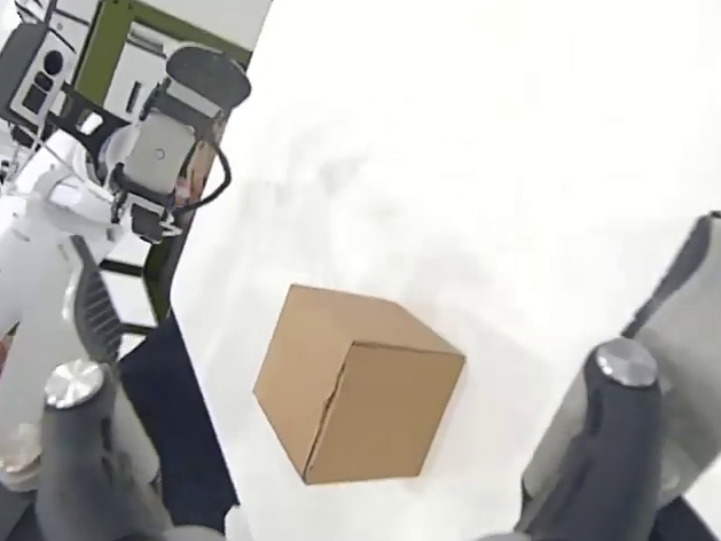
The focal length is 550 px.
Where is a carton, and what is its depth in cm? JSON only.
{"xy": [358, 401], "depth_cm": 29.3}
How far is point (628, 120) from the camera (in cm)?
26.9
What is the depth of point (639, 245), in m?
0.25
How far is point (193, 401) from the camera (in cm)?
77.6
